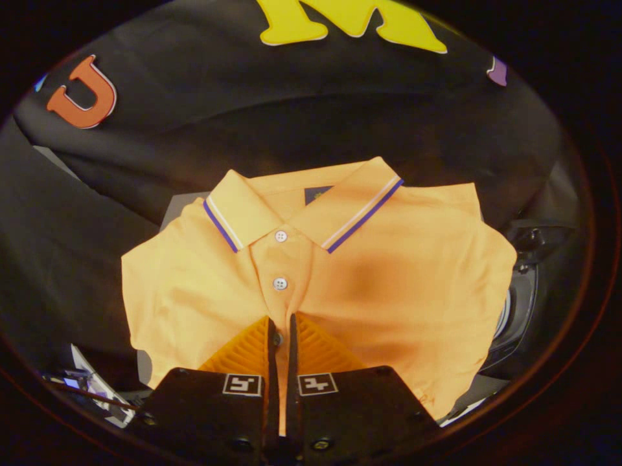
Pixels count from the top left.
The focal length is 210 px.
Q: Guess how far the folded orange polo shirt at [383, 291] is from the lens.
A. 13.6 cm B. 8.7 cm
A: A
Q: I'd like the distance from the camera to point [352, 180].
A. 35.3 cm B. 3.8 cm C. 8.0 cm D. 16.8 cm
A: D
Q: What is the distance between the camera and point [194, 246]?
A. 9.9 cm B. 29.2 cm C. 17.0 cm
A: C
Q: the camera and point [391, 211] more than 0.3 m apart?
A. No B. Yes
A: A
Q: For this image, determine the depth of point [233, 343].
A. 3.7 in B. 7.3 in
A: A
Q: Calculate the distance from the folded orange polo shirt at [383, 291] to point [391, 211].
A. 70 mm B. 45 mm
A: A
